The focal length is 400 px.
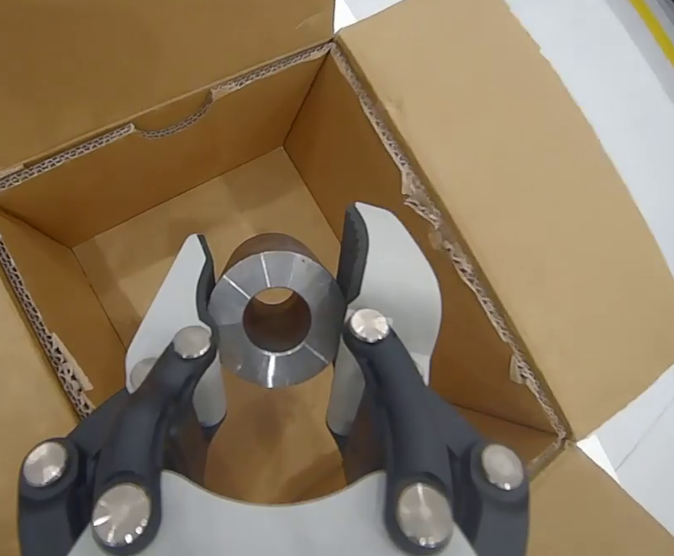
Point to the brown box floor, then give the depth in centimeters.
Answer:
(236,197), 37.2 centimeters

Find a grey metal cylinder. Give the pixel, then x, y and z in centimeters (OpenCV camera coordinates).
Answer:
(279, 322), at (-1.9, 1.5, 12.4)

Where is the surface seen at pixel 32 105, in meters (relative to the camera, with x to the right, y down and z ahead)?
(-0.146, -0.079, 0.166)

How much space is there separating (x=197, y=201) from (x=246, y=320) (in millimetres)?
277

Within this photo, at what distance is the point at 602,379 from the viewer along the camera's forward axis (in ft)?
0.924

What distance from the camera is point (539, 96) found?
27.5 centimetres

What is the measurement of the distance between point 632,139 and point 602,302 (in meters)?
1.615

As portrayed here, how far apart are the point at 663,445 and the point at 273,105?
1.642 metres

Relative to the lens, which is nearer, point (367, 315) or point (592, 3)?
point (367, 315)

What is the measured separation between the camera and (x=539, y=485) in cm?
26.5

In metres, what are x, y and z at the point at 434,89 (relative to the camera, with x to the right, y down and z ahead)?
(0.064, -0.122, 0.263)

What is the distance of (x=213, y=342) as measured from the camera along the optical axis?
0.090 m

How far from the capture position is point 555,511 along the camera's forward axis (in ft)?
0.840

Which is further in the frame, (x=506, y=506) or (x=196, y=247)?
(x=196, y=247)

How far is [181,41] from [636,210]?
0.310 metres

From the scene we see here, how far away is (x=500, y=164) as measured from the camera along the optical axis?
269 millimetres

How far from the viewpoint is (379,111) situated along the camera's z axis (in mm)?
261

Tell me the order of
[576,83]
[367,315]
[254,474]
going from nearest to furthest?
[367,315] < [254,474] < [576,83]

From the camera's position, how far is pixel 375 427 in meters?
0.082
